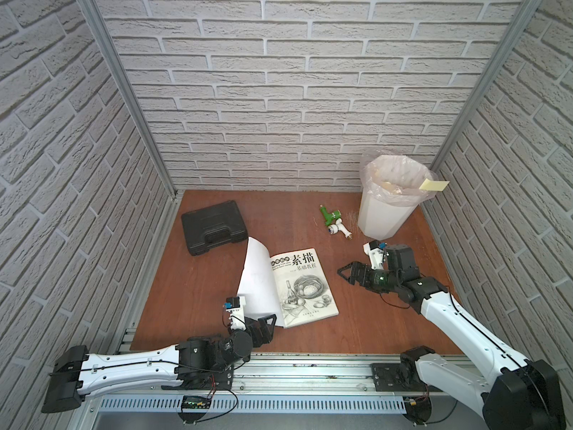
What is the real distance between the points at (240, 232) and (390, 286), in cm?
57.2
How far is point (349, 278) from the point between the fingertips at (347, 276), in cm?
9.4
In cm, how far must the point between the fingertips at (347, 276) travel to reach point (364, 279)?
11.0
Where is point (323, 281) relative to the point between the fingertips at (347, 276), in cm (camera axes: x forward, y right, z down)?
9.9, -6.0, 4.1
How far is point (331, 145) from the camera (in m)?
1.071
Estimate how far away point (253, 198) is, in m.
1.211
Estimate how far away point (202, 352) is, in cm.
60.7
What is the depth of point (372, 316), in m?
0.873
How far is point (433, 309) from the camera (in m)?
0.545
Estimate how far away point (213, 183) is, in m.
1.225
